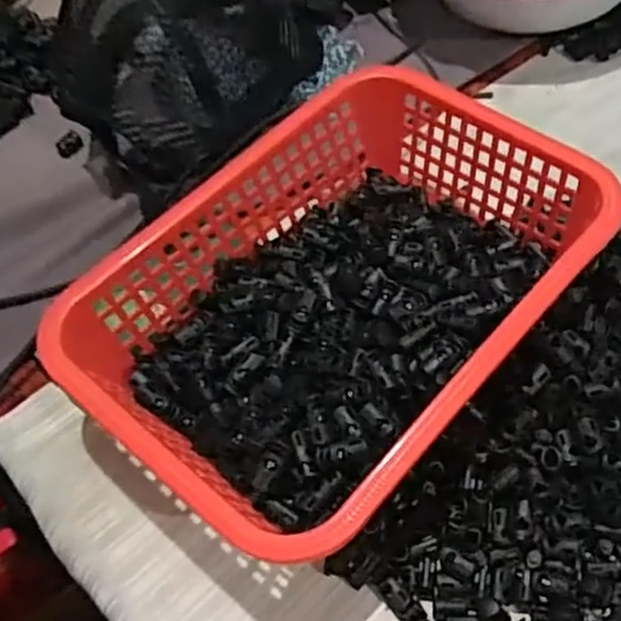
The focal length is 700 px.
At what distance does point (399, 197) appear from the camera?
0.51 meters

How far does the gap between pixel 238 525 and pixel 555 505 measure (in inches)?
6.75

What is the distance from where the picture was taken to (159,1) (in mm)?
556

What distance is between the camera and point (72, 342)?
1.365 ft

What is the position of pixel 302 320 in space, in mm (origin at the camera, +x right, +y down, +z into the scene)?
(-1, 9, 433)

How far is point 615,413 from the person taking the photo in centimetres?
36.3

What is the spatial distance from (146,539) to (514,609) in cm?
21.2

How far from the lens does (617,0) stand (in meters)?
0.61

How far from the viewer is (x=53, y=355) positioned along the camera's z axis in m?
0.40

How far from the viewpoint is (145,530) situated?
16.29 inches

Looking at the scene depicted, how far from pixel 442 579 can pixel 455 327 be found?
14.5 cm

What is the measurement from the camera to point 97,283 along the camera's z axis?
42.8 cm

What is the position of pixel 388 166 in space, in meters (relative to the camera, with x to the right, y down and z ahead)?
(0.063, -0.101, 0.529)

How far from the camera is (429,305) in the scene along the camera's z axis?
0.43m

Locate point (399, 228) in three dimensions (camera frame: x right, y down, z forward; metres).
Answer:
(0.065, -0.052, 0.481)

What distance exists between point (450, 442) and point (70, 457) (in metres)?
0.23
